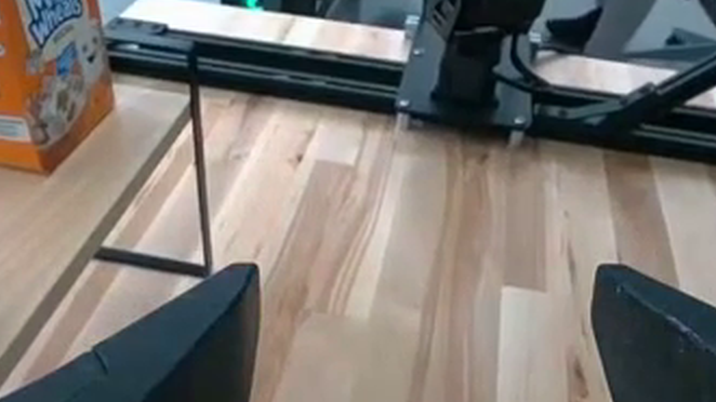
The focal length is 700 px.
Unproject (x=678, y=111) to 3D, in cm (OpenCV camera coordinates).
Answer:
(31.5, -8.8, 67.7)

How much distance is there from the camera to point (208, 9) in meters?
0.84

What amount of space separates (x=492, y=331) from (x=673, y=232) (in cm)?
20.2

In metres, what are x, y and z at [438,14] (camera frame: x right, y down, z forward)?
(0.074, -0.173, 0.640)

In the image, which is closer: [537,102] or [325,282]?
[325,282]

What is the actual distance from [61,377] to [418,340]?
16.15 inches

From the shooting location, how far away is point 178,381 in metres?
0.07

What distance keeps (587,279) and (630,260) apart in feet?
0.15

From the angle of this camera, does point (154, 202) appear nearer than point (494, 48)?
Yes

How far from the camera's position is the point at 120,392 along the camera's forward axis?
0.07 m

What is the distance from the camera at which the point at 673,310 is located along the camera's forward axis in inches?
3.41

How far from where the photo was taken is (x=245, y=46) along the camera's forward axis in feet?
2.40

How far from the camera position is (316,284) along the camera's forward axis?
1.650ft

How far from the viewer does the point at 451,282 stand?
51.2 centimetres

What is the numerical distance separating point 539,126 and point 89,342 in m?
0.43

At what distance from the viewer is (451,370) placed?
450mm

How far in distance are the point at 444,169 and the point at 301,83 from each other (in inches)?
6.84

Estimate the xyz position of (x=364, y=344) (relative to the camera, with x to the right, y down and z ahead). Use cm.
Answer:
(0.4, 9.4, 46.3)

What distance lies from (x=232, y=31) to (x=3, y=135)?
0.49 m

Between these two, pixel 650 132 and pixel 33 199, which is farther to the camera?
pixel 650 132

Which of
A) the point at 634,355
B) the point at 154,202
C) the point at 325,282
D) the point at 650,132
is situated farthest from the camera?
the point at 650,132

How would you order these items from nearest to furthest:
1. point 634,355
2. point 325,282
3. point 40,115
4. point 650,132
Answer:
1. point 634,355
2. point 40,115
3. point 325,282
4. point 650,132

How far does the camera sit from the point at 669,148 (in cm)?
65.0
